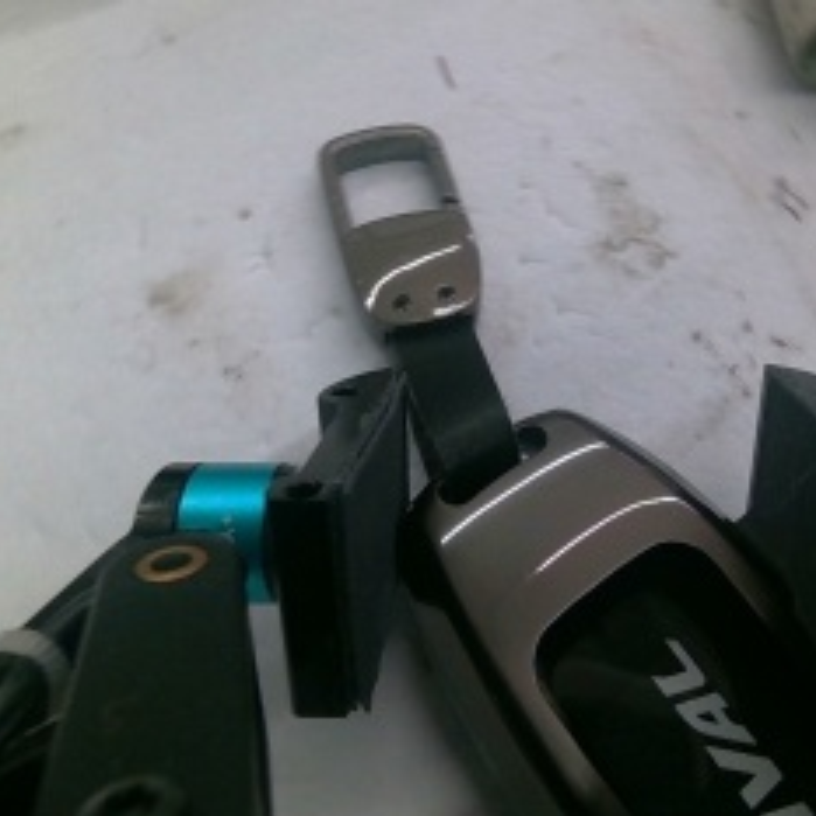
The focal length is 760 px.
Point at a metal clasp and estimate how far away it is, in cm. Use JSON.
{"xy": [408, 253], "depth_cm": 11.2}
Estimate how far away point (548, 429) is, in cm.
9.6
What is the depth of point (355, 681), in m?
0.07
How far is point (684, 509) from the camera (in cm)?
8.9
